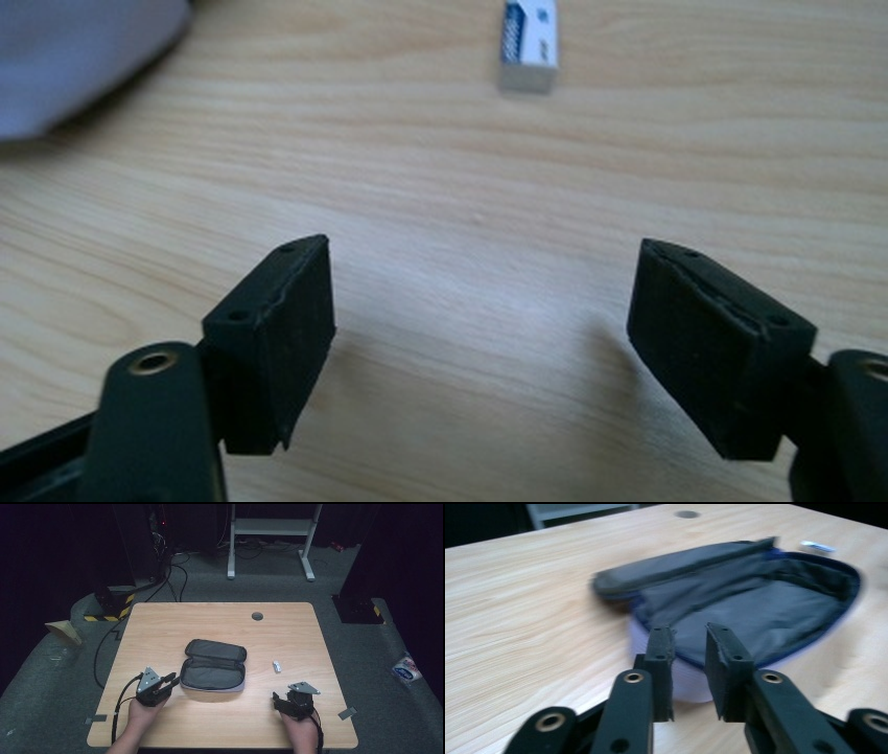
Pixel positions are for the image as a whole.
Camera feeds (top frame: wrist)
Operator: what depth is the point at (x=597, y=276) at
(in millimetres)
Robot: 117 millimetres.
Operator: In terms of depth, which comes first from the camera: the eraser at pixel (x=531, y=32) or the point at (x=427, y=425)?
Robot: The point at (x=427, y=425).
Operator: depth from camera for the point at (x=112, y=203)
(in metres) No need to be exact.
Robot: 0.13 metres.
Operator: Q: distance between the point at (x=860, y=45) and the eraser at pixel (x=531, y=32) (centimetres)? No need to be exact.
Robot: 12 centimetres.
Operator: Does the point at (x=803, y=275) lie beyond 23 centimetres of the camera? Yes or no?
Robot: No.
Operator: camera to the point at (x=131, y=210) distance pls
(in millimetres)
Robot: 129 millimetres.
